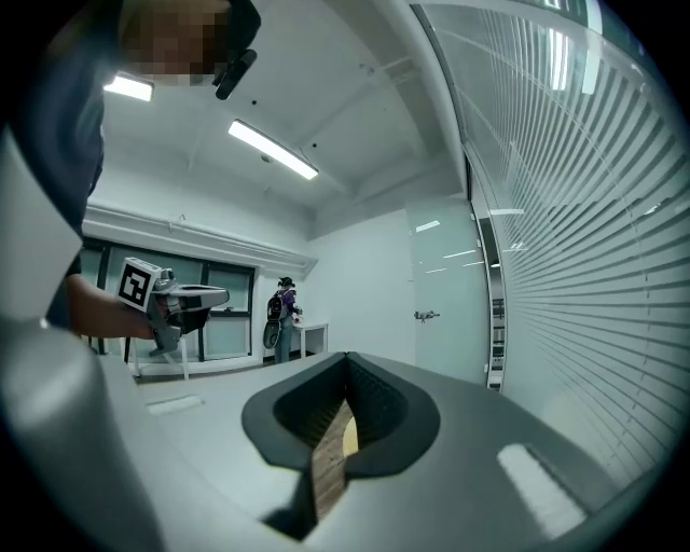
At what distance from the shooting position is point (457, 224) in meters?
1.57

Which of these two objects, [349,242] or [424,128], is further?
[349,242]

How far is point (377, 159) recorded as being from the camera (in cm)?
230.4

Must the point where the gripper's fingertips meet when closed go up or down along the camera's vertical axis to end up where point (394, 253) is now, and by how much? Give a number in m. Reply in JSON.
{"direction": "up", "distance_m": 0.335}

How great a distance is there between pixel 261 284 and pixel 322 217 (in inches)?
74.61

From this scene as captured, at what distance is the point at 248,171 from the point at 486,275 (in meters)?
3.81

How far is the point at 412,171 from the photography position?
226.6cm

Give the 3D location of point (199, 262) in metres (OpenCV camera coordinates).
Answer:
(-2.407, -0.181, 2.134)

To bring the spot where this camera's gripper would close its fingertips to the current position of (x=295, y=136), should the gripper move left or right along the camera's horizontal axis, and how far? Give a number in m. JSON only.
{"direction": "left", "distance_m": 0.704}

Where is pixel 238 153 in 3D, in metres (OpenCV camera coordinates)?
(-1.672, -1.856, 1.904)

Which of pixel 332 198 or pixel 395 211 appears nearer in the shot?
pixel 395 211

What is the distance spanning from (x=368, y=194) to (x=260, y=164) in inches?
75.96

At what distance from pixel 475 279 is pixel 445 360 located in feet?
2.92

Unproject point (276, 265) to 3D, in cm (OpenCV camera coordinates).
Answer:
(-136.8, -15.2, 301.5)

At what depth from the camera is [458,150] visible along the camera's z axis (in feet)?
3.46

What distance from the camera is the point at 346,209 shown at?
3.05 m

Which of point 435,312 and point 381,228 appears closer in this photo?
point 435,312

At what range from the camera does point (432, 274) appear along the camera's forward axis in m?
1.49

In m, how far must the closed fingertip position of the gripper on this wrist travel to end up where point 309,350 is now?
3.39

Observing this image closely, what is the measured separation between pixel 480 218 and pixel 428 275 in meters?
1.10

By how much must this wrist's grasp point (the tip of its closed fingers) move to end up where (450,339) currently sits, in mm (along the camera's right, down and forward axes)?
(1011, 586, 1268)

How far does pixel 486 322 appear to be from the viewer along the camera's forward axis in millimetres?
1381

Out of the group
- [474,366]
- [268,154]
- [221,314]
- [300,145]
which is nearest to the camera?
[474,366]

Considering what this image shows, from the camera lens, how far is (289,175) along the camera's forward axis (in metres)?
2.54

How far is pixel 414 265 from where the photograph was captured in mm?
1518

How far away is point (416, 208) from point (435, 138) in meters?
1.37

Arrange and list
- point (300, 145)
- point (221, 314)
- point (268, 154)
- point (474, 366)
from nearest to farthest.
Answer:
point (474, 366), point (268, 154), point (300, 145), point (221, 314)
